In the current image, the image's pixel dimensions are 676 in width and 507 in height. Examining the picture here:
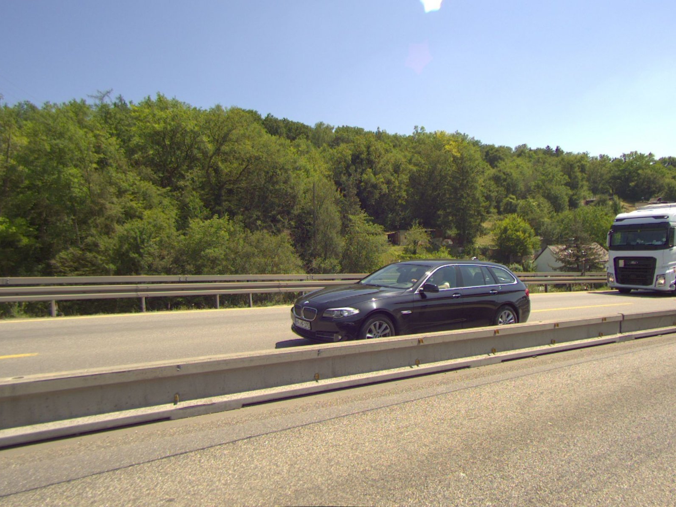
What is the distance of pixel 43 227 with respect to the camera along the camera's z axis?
54.7 m

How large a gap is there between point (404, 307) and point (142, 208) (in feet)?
151

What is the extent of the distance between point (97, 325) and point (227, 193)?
65.1m

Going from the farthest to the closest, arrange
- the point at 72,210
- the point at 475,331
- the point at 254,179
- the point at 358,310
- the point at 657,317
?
1. the point at 254,179
2. the point at 72,210
3. the point at 657,317
4. the point at 358,310
5. the point at 475,331

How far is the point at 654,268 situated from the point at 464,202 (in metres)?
61.1

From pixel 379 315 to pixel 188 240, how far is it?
44377 mm

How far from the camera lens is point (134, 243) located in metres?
42.0

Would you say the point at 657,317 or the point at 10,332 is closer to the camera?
the point at 10,332

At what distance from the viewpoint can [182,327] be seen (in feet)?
26.8

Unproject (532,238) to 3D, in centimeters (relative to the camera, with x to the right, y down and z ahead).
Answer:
(3643, -278, 7923)

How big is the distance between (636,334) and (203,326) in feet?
28.7

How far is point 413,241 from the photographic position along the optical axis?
253ft

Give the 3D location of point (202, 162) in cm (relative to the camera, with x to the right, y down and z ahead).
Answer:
(-1890, -1219, 5746)

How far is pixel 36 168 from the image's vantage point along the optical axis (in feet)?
145

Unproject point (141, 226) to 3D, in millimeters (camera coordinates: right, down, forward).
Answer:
(-20313, -2693, 42429)

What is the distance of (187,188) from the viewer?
193ft

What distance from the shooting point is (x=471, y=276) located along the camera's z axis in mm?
8085

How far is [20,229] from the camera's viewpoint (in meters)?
46.0

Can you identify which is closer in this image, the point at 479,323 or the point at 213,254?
the point at 479,323

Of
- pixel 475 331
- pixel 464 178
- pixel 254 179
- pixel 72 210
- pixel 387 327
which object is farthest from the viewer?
pixel 464 178

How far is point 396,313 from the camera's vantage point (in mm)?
6449

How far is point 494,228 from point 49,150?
71.0 meters
